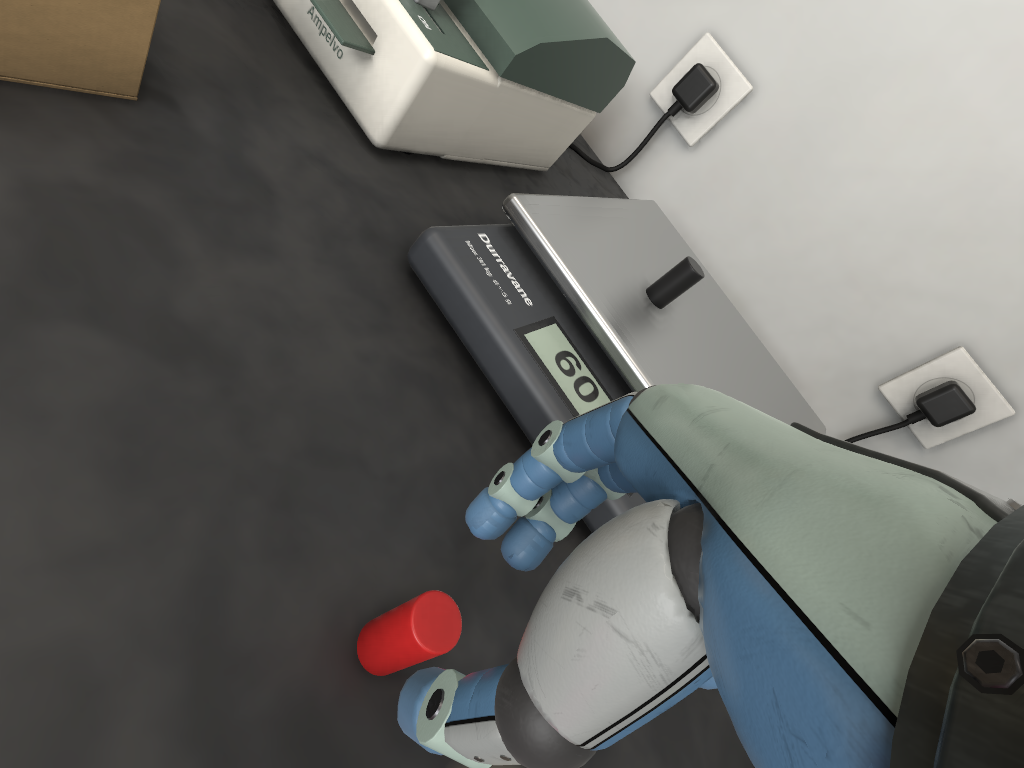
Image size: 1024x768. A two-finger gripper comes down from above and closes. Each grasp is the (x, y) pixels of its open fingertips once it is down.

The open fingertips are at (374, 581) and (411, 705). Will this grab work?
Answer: Yes

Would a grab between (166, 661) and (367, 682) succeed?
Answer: No

